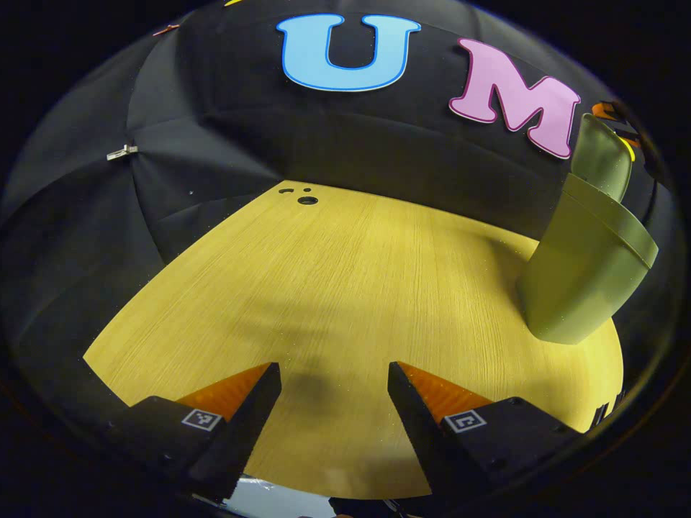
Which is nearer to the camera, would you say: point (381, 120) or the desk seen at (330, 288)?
The desk seen at (330, 288) sits closer.
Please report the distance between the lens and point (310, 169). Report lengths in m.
Roughly 0.618 m from the viewpoint.
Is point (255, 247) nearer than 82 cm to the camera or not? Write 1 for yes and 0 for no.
1
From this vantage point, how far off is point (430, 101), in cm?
Approximately 38.2 cm.
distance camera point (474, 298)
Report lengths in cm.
Point (474, 298) sits about 36.5 cm away.
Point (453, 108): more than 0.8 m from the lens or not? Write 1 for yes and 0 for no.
0
